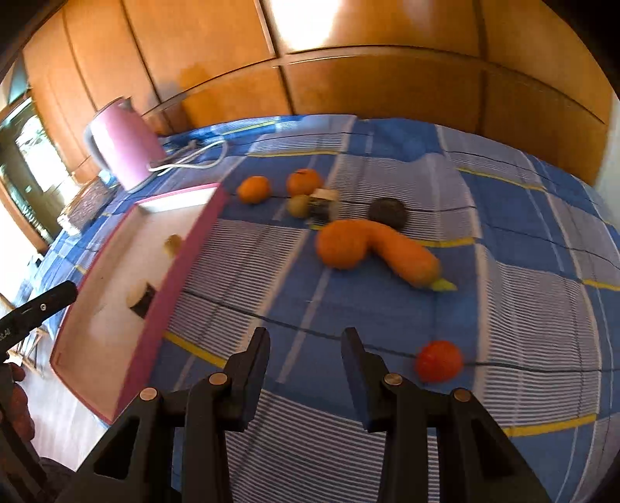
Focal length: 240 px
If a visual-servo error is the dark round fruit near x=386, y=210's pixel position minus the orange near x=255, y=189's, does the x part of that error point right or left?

right

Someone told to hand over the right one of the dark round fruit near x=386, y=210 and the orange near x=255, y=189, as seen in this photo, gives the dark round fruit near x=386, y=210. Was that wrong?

no

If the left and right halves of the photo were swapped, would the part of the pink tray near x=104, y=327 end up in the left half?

no

